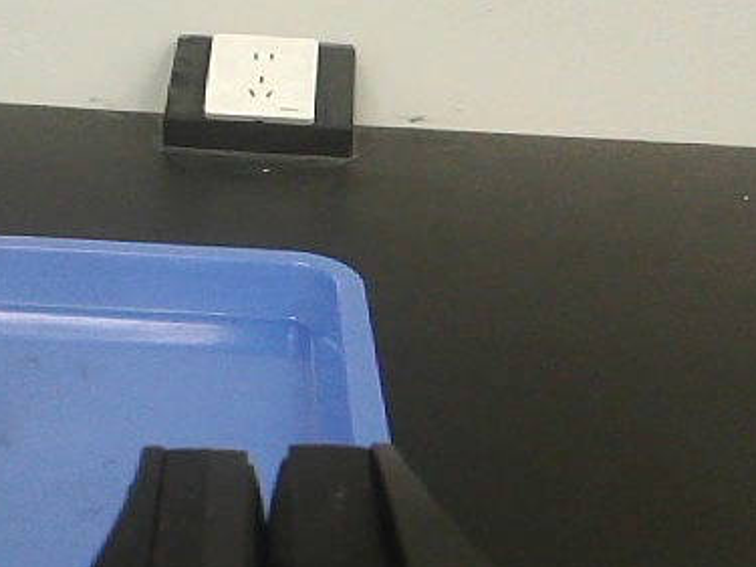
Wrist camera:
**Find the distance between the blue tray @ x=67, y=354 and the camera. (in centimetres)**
48.6 cm.

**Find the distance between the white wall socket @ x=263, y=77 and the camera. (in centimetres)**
79.4 cm.

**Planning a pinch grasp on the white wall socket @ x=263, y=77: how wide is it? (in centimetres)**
8.5 cm.

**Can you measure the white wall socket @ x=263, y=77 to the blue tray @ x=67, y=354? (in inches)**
14.7 in.

